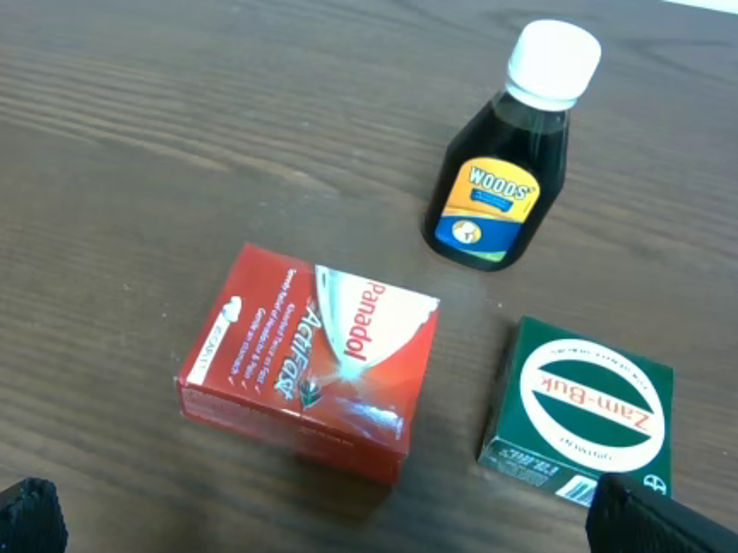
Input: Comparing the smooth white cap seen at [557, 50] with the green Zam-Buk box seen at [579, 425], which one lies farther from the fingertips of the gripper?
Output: The smooth white cap
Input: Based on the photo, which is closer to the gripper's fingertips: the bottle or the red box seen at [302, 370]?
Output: The red box
